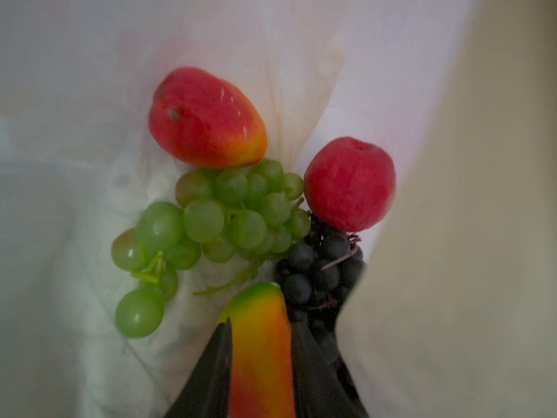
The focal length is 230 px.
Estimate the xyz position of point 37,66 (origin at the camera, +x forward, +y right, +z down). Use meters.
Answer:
(0.092, -0.104, -0.057)

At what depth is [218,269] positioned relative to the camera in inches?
5.74

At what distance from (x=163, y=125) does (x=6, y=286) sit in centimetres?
8.2

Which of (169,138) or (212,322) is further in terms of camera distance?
(212,322)

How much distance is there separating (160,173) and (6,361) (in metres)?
0.091

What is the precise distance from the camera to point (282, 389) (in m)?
0.081

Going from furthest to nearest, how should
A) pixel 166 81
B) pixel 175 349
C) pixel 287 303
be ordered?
pixel 287 303 → pixel 175 349 → pixel 166 81

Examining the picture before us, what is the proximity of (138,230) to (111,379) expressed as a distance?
6.5 cm

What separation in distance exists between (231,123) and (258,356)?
9.3 centimetres

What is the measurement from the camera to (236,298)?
11.8cm

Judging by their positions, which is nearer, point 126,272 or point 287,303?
point 126,272

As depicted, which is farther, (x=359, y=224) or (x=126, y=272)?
(x=359, y=224)

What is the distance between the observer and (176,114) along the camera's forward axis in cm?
9.9

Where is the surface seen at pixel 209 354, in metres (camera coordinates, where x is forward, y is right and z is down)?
(0.066, -0.020, 0.039)

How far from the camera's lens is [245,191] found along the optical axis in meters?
0.130

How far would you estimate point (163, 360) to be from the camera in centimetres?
11.8

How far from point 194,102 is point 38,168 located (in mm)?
70

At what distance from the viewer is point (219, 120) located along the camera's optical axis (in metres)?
0.106

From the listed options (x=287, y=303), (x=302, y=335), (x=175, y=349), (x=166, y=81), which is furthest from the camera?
(x=287, y=303)

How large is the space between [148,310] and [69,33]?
12.5cm

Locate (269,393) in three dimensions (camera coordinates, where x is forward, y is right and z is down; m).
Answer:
(0.079, -0.003, 0.057)

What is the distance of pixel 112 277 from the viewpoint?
105 millimetres

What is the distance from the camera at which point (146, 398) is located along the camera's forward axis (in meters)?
0.111
